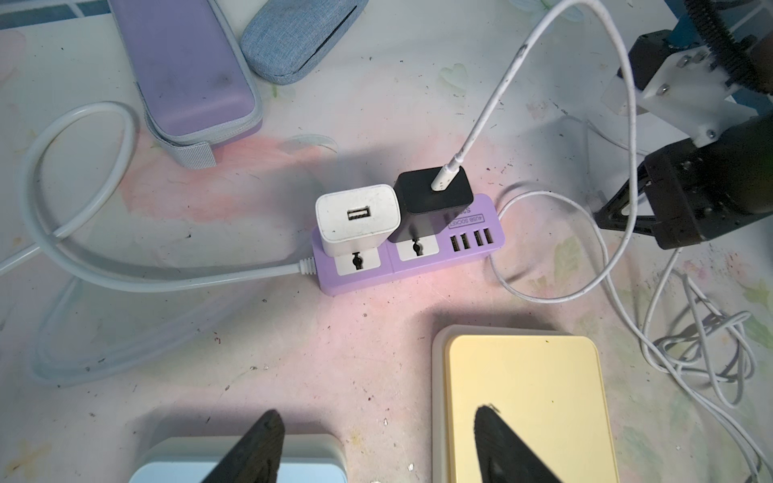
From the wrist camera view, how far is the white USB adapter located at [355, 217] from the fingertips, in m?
Estimated at 0.091 m.
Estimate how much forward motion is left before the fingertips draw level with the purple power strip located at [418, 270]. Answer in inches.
I'd say 5.0 in.
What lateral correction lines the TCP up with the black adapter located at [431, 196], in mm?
Roughly 33 mm to the right for the black adapter located at [431, 196].
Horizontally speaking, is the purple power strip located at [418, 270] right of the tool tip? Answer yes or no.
Yes.
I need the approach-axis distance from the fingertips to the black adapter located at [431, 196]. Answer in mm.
Roughly 103 mm.
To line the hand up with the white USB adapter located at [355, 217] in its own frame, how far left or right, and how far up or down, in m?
To center the white USB adapter located at [355, 217] on the tool axis, the gripper moves 0.012 m to the left and 0.039 m up.
